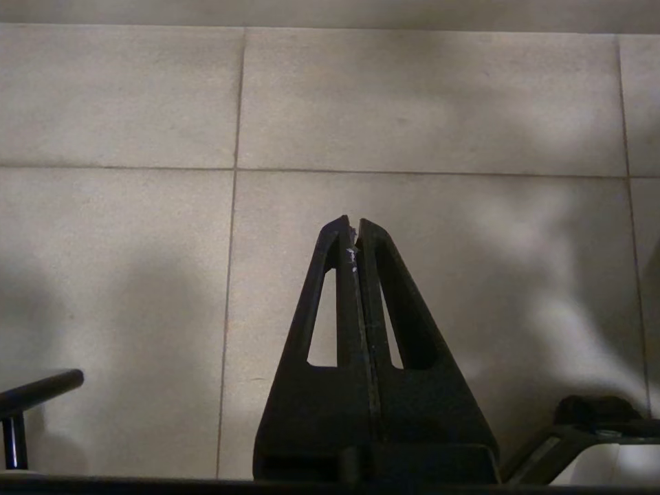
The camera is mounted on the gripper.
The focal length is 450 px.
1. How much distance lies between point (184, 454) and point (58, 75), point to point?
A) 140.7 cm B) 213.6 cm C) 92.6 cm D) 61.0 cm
D) 61.0 cm
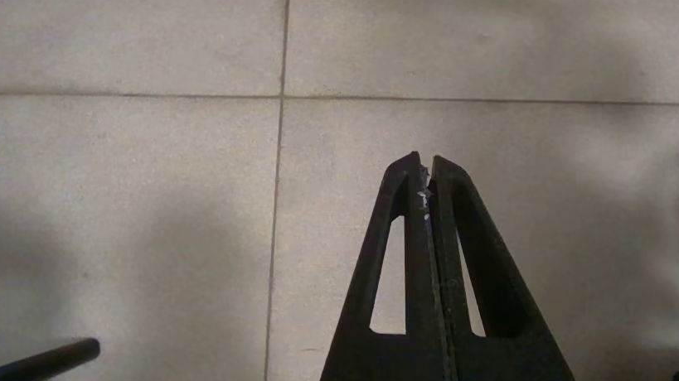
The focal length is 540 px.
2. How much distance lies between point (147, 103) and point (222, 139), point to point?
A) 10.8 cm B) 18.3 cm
A) 10.8 cm
